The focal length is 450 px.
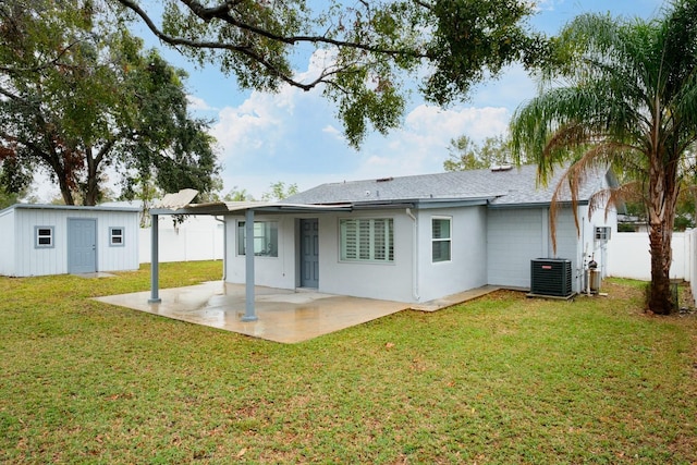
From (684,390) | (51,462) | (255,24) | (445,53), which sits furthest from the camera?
(255,24)

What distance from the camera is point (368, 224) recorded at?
34.5 ft

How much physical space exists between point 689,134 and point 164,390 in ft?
31.2

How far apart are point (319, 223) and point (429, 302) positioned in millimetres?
3459

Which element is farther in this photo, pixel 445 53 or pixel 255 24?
pixel 255 24

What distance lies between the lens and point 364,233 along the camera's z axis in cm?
1060

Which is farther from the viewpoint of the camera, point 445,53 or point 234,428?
point 445,53

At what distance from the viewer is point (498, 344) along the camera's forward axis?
646 centimetres

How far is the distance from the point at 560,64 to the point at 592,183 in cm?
723

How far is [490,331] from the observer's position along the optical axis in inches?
286

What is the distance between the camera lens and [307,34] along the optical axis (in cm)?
709

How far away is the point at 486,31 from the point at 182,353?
5800 millimetres

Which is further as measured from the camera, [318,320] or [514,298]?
[514,298]

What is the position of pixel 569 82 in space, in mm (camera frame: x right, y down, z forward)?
(4276, -2914, 8633)

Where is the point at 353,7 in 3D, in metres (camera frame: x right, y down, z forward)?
(0.07, -3.43, 6.78)

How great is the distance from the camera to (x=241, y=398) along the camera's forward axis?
455 centimetres

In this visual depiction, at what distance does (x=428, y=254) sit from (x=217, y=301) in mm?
5006

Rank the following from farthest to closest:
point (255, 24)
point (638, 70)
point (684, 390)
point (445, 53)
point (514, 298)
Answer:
point (514, 298) → point (638, 70) → point (255, 24) → point (445, 53) → point (684, 390)

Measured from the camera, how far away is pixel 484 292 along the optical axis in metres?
11.2

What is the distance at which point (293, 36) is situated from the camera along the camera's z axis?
7098mm

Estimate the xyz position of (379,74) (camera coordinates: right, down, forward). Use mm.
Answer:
(534, -2717, 7660)

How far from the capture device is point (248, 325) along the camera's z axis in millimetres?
7836

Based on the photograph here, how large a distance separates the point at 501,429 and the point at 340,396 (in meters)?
1.58
